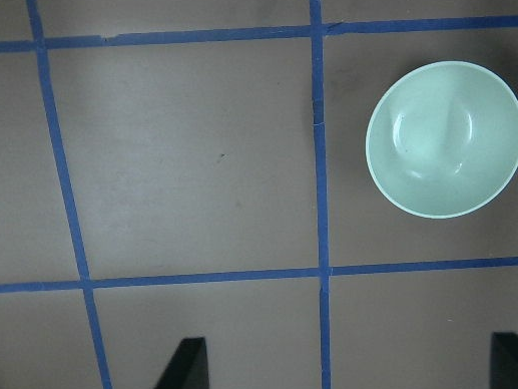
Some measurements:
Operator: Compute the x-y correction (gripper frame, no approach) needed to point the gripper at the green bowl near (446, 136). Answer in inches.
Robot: 4.5 in to the right, 2.5 in up
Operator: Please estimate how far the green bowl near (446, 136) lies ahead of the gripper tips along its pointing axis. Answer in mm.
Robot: 286 mm
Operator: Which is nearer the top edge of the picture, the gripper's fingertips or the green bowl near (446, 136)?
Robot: the green bowl near (446, 136)
